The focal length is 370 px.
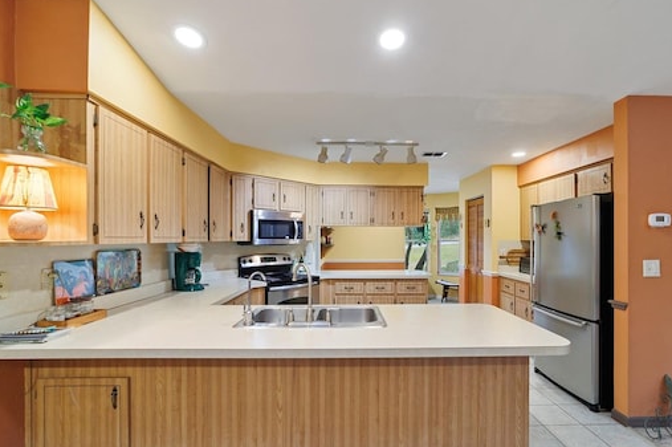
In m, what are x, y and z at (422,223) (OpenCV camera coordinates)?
(1.25, 0.01, 5.18)

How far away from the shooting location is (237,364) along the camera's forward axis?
1.85 meters

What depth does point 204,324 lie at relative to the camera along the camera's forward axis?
212 centimetres

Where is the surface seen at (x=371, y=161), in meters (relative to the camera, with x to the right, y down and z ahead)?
(0.51, -0.84, 5.02)

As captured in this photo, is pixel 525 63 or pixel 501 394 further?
pixel 525 63

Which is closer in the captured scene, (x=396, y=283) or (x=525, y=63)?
(x=525, y=63)

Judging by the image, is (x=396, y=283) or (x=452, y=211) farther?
(x=452, y=211)

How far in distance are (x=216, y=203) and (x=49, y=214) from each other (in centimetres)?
190

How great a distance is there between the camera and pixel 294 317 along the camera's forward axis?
249 centimetres

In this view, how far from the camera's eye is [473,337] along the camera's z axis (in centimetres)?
175

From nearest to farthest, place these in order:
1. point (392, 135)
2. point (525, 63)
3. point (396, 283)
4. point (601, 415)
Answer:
1. point (525, 63)
2. point (601, 415)
3. point (392, 135)
4. point (396, 283)

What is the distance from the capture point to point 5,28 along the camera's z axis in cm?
186

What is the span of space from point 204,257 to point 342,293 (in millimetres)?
1844

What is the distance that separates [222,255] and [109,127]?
248 cm

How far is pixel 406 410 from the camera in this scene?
1.82m

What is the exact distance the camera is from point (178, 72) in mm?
2487

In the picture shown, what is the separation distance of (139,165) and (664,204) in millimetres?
3675

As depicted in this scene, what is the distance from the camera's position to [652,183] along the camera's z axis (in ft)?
8.53

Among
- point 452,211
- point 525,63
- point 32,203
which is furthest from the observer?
point 452,211

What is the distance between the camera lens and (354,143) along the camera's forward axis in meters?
4.01

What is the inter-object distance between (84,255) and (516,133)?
3764mm

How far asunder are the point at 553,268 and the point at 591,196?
0.78 m

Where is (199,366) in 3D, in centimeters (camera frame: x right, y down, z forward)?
(-68, 73, 185)
